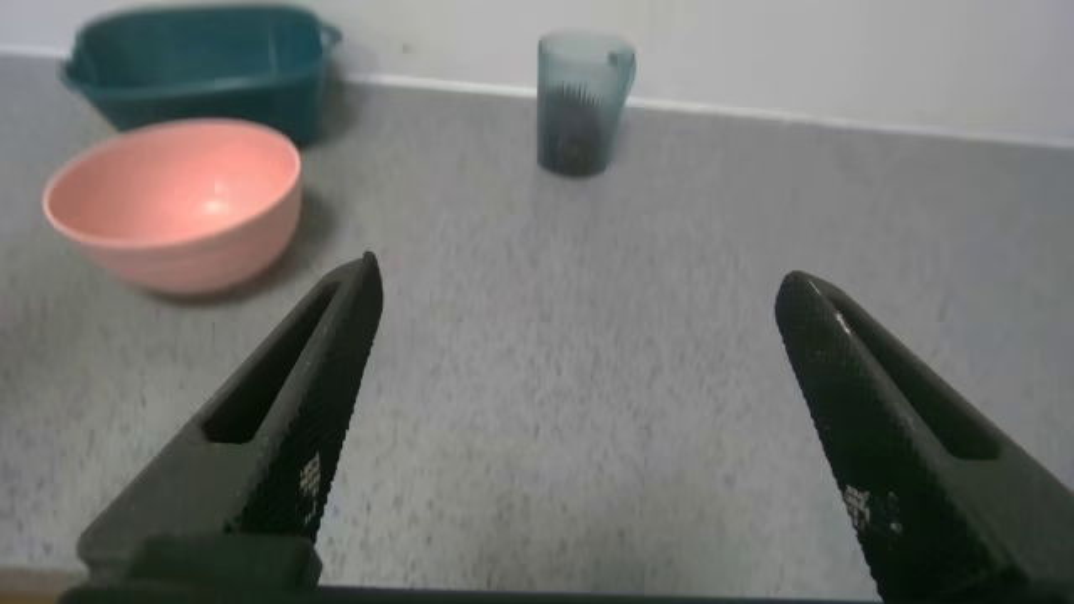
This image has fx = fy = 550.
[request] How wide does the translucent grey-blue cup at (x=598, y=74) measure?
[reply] Approx. 0.074m.
